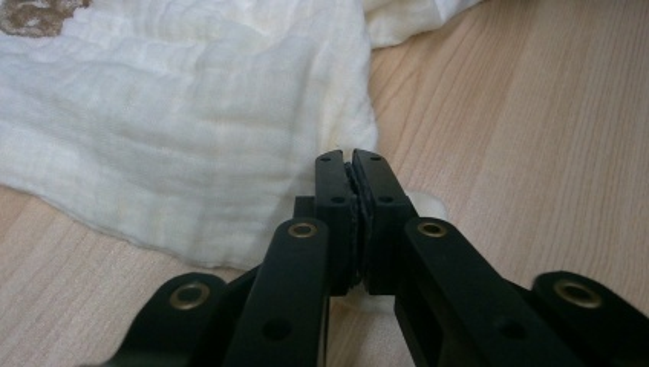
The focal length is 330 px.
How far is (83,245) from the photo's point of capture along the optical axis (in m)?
0.10

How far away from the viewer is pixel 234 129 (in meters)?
0.12

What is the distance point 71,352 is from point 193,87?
8.7 centimetres

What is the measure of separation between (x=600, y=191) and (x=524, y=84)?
53 mm

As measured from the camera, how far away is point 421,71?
14.0cm

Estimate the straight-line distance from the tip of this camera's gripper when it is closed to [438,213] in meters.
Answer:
0.03

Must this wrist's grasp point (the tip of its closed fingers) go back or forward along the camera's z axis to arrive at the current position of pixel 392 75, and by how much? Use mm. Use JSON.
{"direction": "forward", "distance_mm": 25}

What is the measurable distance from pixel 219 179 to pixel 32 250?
5.9 cm

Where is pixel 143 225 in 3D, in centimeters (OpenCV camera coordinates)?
(-5.9, 1.4, 10.7)

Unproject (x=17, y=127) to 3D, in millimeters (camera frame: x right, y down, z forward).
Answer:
(-105, -19, 112)

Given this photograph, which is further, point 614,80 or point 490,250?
point 614,80

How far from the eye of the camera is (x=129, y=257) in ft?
0.34

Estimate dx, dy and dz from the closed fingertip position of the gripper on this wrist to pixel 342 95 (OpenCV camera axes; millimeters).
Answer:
(-4, -33, 4)

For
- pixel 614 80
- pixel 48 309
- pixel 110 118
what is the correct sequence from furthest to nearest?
1. pixel 614 80
2. pixel 110 118
3. pixel 48 309

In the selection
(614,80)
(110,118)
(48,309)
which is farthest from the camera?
(614,80)

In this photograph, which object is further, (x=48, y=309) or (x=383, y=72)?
(x=383, y=72)

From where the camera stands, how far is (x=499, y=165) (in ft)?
0.42

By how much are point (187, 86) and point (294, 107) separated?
0.121 ft

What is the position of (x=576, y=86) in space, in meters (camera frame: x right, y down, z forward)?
(0.112, -0.044, 0.147)

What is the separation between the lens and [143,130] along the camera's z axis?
0.382 ft

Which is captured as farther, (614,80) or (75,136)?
(614,80)

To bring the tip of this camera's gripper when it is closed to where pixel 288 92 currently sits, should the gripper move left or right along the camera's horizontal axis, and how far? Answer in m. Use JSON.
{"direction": "left", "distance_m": 0.023}

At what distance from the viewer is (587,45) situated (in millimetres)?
156

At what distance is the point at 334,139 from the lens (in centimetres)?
11.2

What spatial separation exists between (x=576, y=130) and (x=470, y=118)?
47 millimetres

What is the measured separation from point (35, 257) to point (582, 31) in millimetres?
240

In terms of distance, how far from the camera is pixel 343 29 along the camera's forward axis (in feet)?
0.43
